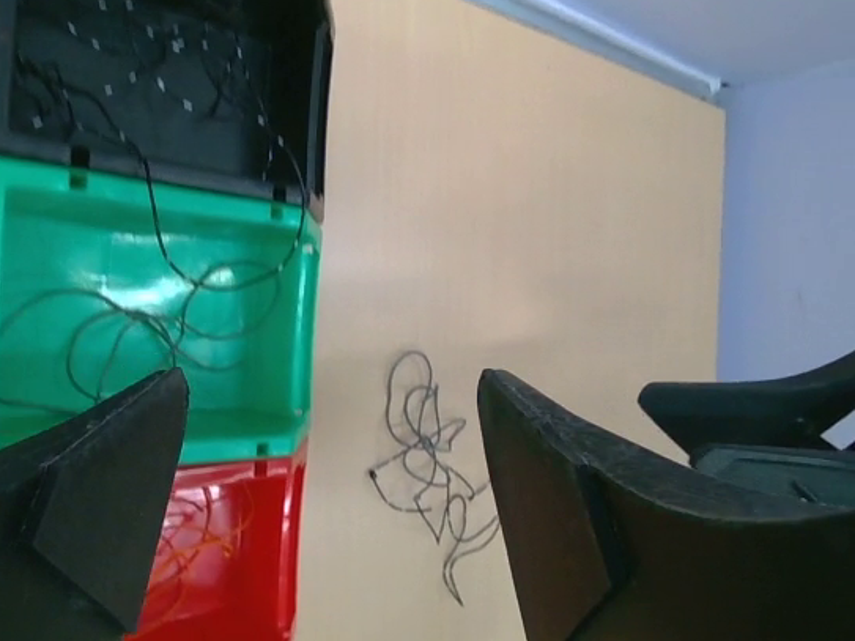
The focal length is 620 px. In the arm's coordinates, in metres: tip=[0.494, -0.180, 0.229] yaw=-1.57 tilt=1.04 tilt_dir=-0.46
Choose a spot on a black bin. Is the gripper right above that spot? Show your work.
Black bin: at (159, 52)
Spot straight below the gripper: (101, 344)
Error right in the picture ≈ 0.030 m
Error up in the picture ≈ 0.157 m
Picture right, in the arm's axes = (cos(yaw), sin(yaw)) = (cos(-1.57), sin(-1.57)) = (0.001, -1.000)
Picture up, in the arm's axes = (-sin(yaw), cos(yaw)) = (1.000, 0.001)
Move = error right × picture right + error up × picture up = 0.030 × (0.001, -1.000) + 0.157 × (1.000, 0.001) = (0.157, -0.030) m
Goal = tip + move = (0.494, -0.180) + (0.157, -0.030) = (0.651, -0.210) m
Length of the move = √(0.157² + (-0.030)²) = 0.160 m
Lined up (within 0.02 m)? 0.160 ≥ 0.02, so no
